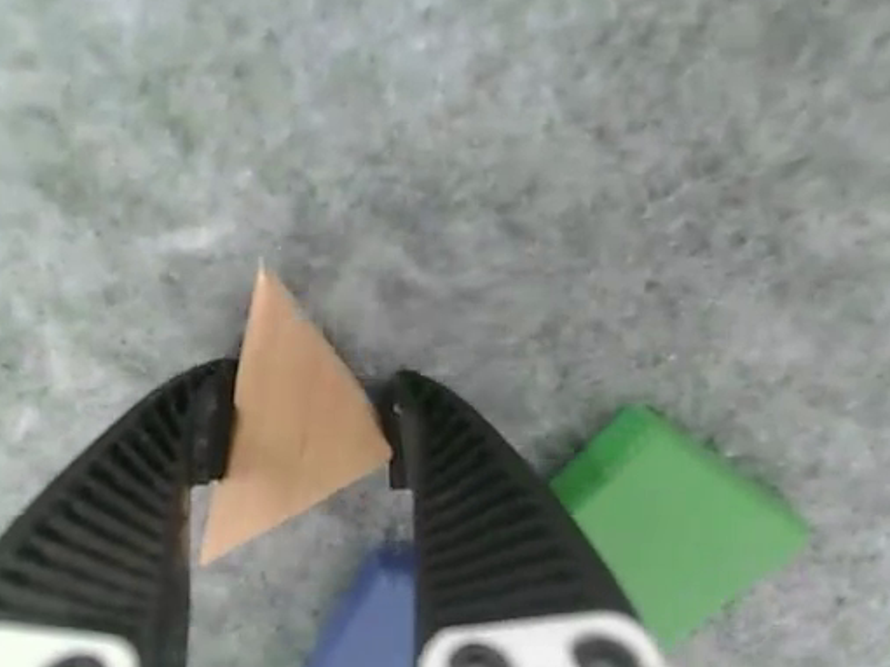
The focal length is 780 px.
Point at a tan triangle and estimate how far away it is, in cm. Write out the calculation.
Location: (285, 447)
Endpoints: (236, 416), (390, 447)
Size in pixels = √((390 − 236)² + (447 − 416)²) = 157 px
Real size ≈ 2.3 cm
Distance = focal length × real size ÷ size in pixels = 780 × 2.3 ÷ 157 = 11.4 cm
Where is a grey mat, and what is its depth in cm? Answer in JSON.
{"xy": [302, 55], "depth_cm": 10.4}
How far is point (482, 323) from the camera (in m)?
0.119
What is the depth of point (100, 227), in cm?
11.0
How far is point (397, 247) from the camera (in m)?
0.114
